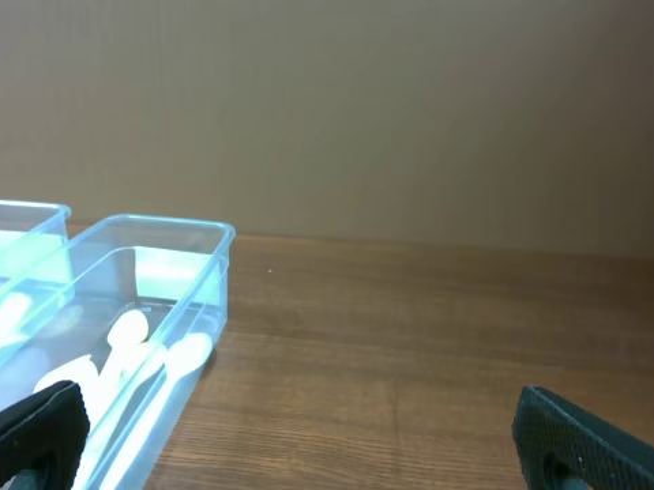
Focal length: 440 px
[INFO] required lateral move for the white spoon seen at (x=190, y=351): left
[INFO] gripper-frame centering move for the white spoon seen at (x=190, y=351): left 96 mm / down 172 mm
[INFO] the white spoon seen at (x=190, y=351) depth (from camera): 381 mm
